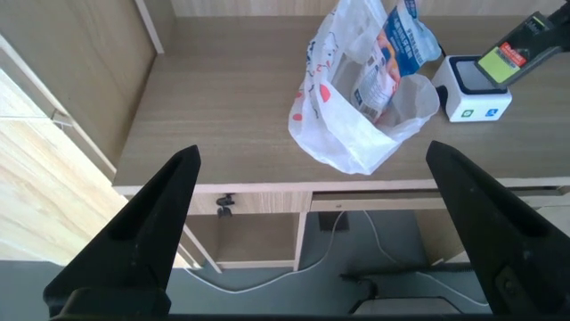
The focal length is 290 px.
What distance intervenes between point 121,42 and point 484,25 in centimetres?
76.2

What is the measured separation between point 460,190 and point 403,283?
103.6 cm

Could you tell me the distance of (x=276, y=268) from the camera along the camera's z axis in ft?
3.364

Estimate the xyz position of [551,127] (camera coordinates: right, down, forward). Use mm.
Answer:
(462, -70, 504)

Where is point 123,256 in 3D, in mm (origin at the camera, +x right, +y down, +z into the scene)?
(-40, 23, 77)

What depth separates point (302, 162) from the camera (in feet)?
1.493

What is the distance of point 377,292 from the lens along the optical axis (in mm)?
983

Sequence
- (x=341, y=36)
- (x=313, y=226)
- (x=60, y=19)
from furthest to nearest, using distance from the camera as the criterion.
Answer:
(x=313, y=226) > (x=341, y=36) > (x=60, y=19)

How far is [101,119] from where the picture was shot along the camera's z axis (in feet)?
1.471

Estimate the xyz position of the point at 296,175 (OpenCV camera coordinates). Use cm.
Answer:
(2.2, 1.2, 44.3)

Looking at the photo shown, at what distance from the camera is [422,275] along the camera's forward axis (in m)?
1.013

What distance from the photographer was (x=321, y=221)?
3.654 feet

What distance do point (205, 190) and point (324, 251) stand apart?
71.7 cm

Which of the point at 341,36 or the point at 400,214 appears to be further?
the point at 400,214

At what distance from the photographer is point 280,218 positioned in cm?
101.5

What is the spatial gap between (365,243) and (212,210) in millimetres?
730

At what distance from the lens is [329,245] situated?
106.6 cm

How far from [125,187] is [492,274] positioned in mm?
456

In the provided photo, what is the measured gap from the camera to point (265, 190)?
448 mm

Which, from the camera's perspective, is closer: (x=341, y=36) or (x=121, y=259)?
(x=121, y=259)

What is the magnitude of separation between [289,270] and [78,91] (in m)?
0.828

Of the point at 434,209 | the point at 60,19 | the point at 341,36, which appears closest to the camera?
the point at 60,19

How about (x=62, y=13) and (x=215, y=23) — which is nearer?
(x=62, y=13)
